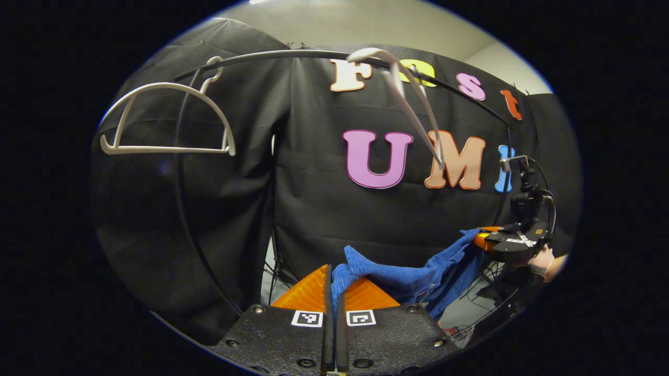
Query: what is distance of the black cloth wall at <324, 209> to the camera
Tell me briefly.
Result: About 76.9 centimeters.
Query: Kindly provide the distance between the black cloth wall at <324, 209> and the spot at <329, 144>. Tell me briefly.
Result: approx 33.8 centimeters
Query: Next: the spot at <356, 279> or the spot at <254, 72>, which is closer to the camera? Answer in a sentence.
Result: The closer one is the spot at <356, 279>.
